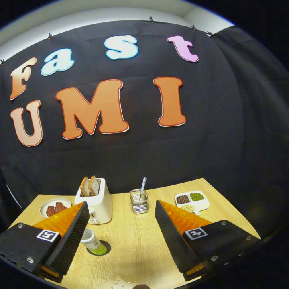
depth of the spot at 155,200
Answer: 620mm.
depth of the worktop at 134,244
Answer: 333mm.
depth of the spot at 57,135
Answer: 606mm.
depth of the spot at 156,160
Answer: 707mm.
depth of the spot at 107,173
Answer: 691mm.
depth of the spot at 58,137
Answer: 609mm.
